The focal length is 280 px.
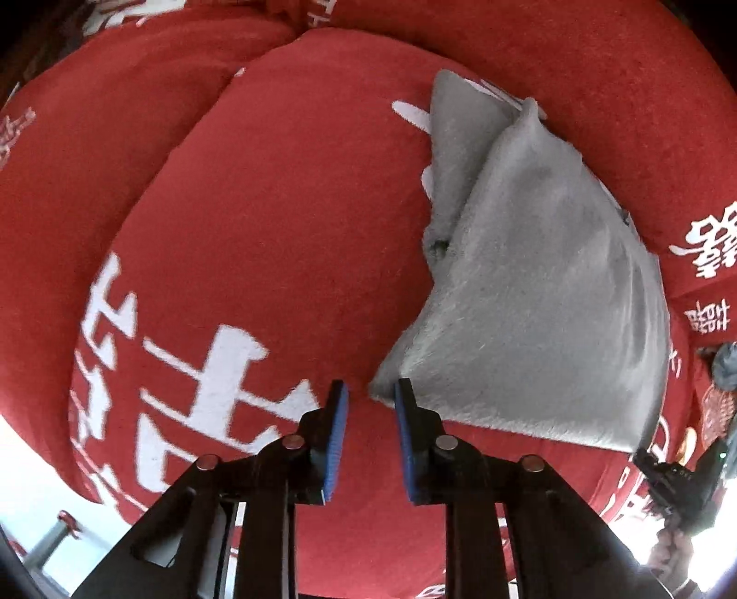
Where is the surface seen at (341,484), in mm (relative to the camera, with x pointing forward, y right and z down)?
(120, -14, 84)

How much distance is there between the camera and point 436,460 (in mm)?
75

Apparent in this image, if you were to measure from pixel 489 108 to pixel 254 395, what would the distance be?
0.812 ft

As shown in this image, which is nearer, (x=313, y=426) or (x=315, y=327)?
(x=313, y=426)

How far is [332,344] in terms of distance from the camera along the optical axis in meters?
0.130

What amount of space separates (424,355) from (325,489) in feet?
0.253

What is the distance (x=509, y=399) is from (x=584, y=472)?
0.133 meters

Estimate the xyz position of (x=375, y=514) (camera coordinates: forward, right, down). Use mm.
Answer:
(122, 3, 106)

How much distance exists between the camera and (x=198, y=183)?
12.4 cm

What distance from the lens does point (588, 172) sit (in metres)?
0.218

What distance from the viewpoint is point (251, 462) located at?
0.074 metres

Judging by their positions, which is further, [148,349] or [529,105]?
[529,105]

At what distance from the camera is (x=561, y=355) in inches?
5.83

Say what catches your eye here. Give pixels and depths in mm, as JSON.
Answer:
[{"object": "folded grey garment", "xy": [544, 295], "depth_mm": 147}, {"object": "red cloth", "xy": [286, 221], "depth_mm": 134}]

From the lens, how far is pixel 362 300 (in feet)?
0.447

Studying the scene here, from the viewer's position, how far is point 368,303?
13.7 centimetres

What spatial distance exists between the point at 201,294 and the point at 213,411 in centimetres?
5.6
